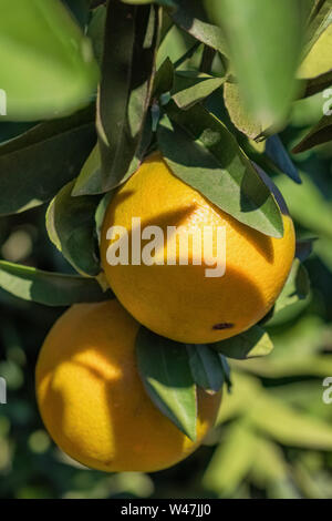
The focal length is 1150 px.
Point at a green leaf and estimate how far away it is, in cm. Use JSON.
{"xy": [217, 167], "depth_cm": 43.8}
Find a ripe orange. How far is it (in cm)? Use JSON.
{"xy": [189, 284], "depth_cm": 44.0}
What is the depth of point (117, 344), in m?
0.505
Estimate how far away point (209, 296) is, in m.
0.443
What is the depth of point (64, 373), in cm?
50.4
